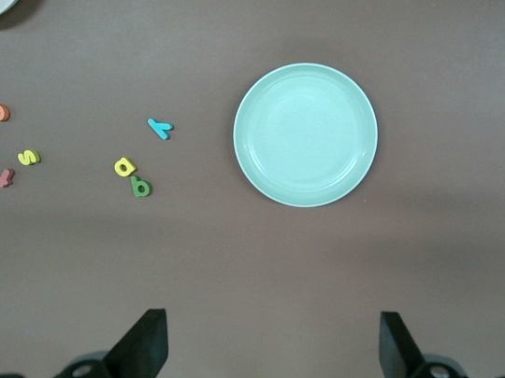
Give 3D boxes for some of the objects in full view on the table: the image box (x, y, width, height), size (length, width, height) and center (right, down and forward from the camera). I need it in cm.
1. turquoise plate: [234, 63, 143, 144], [19.4, 19.3, 2.1], [7.5, -7.3, 50.8] cm

